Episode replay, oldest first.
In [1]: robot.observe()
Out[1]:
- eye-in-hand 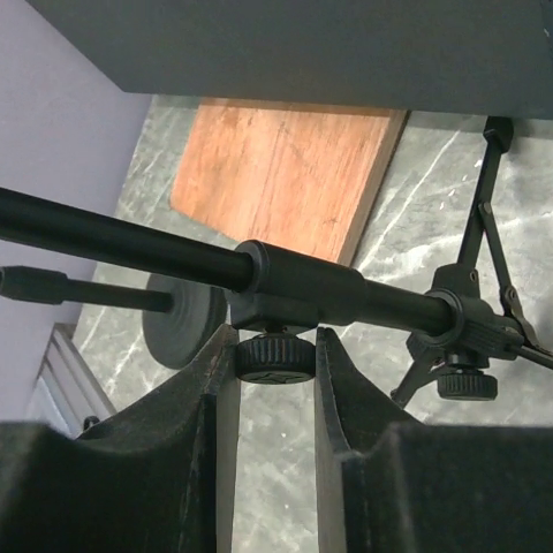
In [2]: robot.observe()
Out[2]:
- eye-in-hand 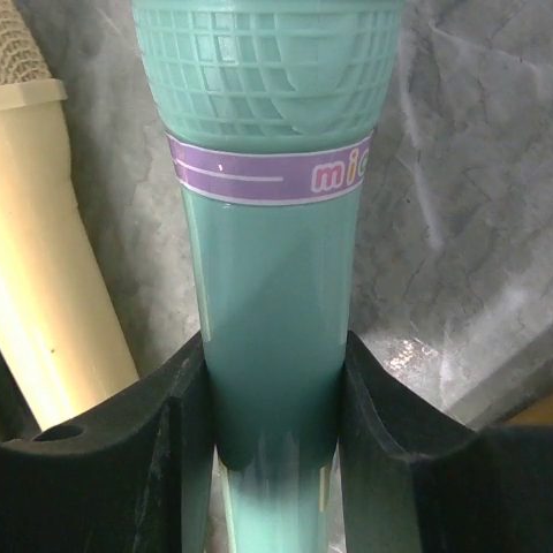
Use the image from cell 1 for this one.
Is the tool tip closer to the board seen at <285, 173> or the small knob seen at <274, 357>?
The small knob.
